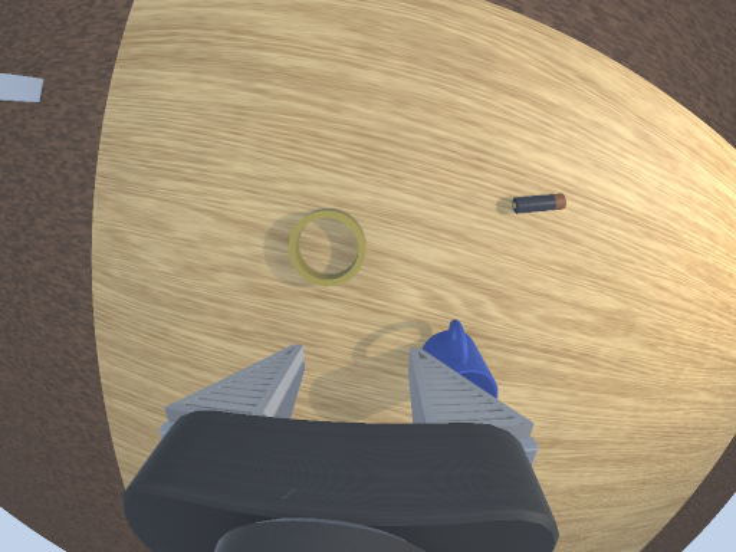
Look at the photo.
<question>Could you estimate how far the battery at pixel column 538, row 203 is from the camera? Answer in mm.</question>
<answer>418 millimeters.</answer>
<question>How far away does pixel column 48, row 341 sit from the point where this was shot? Answer in mm.</question>
<answer>1462 millimeters.</answer>
<question>Is the separation between pixel column 143, row 20 and the camera under 820 millimeters?</question>
<answer>Yes.</answer>
<question>Depth-wise, which is further back, pixel column 670, row 223 or pixel column 331, row 25?</question>
<answer>Pixel column 670, row 223.</answer>
<question>Does pixel column 30, row 276 or pixel column 624, row 332 sit farther from the camera?</question>
<answer>Pixel column 30, row 276.</answer>
<question>please estimate depth for pixel column 243, row 341
Answer in mm.</question>
<answer>498 millimeters.</answer>
